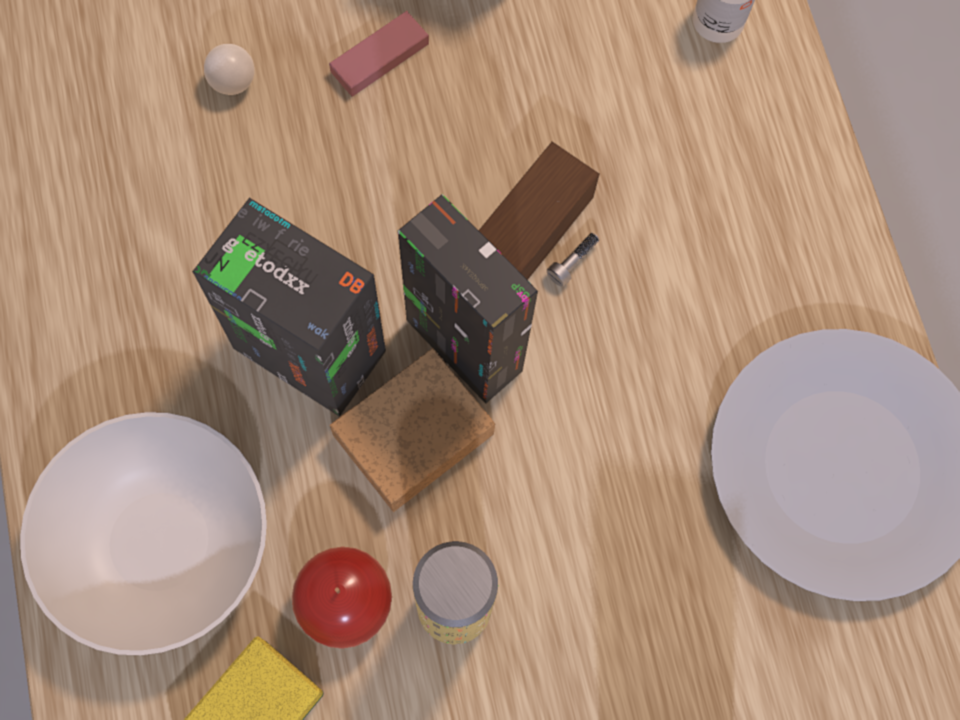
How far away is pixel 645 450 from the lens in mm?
939

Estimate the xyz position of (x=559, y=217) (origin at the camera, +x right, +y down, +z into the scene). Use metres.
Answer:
(0.060, -0.107, 0.945)

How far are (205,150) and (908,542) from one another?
0.62 metres

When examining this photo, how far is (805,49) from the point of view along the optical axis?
1.04m

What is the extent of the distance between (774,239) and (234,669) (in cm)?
52.2

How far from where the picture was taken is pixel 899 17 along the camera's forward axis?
196.7 centimetres

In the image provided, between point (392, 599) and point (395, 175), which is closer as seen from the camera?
point (392, 599)

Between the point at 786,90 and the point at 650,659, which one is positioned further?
the point at 786,90

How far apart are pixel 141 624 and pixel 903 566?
1.778 ft

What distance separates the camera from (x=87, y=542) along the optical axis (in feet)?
2.95

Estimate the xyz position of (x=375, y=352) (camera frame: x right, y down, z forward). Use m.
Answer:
(-0.077, -0.006, 0.928)

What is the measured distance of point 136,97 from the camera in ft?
3.34

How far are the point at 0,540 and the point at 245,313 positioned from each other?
3.414ft

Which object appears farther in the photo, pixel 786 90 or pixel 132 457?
pixel 786 90

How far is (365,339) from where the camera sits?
0.88 m

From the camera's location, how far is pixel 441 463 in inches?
35.36

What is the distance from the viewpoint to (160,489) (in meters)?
0.92

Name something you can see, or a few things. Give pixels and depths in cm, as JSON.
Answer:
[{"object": "box", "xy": [465, 298], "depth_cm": 78.5}]
